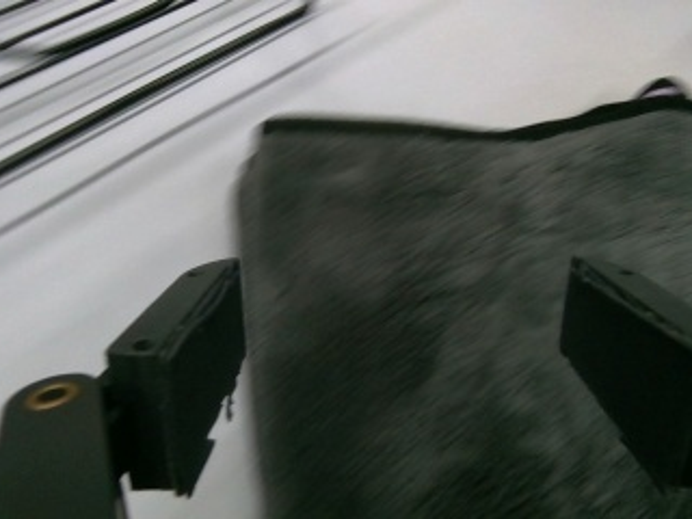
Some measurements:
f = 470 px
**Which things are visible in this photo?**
The photo shows a dark grey fabric item, two black gripper jaws, some thin dark bars and a white surface.

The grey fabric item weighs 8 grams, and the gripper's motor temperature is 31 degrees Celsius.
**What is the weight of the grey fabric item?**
The grey fabric item weighs 8 grams.

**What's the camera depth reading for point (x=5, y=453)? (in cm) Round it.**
5 cm

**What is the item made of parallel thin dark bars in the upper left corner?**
It appears to be part of a wire rack.

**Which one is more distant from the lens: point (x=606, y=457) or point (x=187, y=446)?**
point (x=606, y=457)

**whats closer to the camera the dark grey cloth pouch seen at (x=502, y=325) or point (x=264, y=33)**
the dark grey cloth pouch seen at (x=502, y=325)

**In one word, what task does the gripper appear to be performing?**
Grasping

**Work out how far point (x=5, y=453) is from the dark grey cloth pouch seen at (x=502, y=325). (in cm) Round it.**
14 cm

